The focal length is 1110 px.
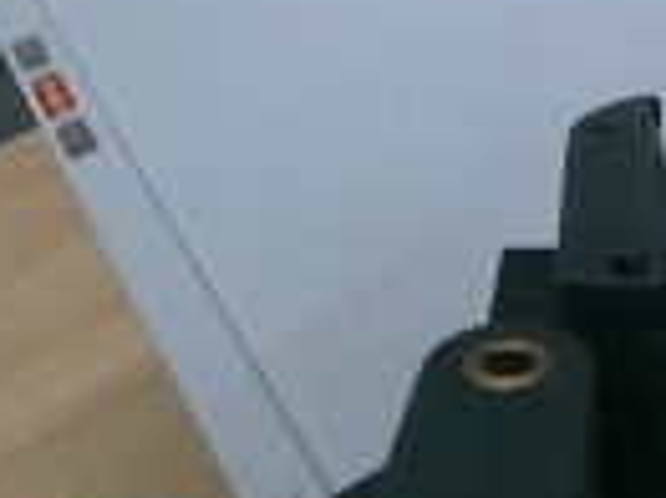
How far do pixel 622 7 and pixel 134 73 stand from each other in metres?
0.09

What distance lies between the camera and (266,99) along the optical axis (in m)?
0.19

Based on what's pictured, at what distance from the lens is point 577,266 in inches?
2.96

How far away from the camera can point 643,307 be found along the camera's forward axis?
7.2 cm

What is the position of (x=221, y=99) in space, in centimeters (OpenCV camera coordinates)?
(-1.8, -2.5, 19.3)

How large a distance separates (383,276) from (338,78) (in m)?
0.04

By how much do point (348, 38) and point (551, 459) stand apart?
0.14 m

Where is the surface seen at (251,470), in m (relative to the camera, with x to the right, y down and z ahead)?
(-0.009, 0.027, 0.145)

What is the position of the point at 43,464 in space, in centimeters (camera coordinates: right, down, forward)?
(-8.2, 6.3, 36.6)

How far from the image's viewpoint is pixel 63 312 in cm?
40.2

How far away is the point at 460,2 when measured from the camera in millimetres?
197

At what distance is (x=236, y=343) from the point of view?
16.0 cm

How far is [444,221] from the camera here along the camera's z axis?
0.544ft

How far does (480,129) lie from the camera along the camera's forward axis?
0.18 m

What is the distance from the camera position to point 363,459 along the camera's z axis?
0.14 metres
